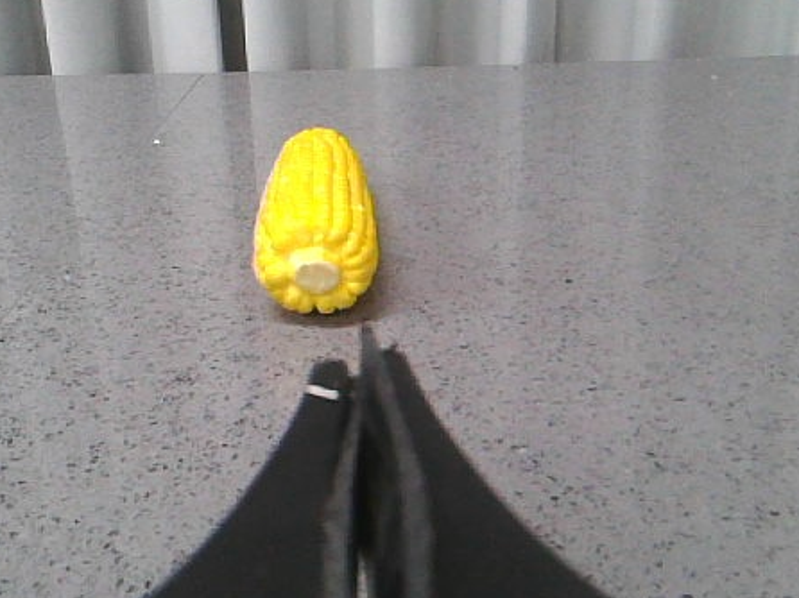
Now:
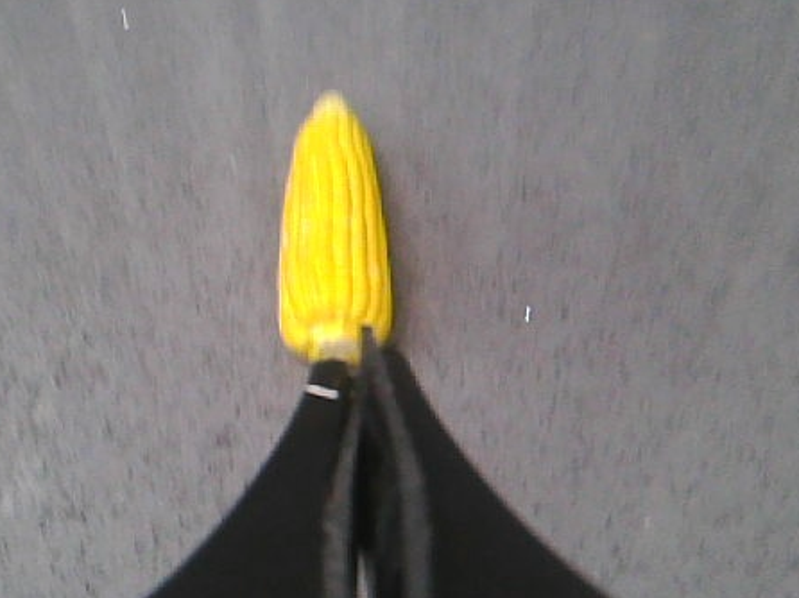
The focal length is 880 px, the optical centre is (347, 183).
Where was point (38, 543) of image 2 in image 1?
out of view
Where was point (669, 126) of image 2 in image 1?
[663, 162]
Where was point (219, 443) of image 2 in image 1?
[179, 380]
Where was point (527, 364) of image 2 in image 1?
[531, 316]
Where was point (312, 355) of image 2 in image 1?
[291, 295]
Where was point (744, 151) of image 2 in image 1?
[744, 175]
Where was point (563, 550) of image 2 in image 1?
[586, 454]
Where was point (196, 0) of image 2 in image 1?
[190, 108]
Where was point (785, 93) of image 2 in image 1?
[778, 142]
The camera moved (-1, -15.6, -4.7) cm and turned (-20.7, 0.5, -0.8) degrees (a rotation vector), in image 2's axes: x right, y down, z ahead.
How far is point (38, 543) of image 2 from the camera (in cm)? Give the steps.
In image 1: out of view, so can't triangulate
Depth by eye ≈ 34.0 cm
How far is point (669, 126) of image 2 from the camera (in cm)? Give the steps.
In image 1: (663, 162)
Lens distortion: small
Corrected for the turn = (663, 162) rotated by (20.7, -0.5, 0.8) degrees = (681, -168)
Parallax in y = -168 - 126 = -294 px
Pixels from centre = -168 - 183 = -351 px
Depth = (focal length * move down - pixels from centre * move ahead) / parallax = (880 * (-15.6) - (-351) * (-4.7)) / (-294) = (-13728 - 1649.7) / (-294) = -15377.7 / (-294) = 52.3 cm
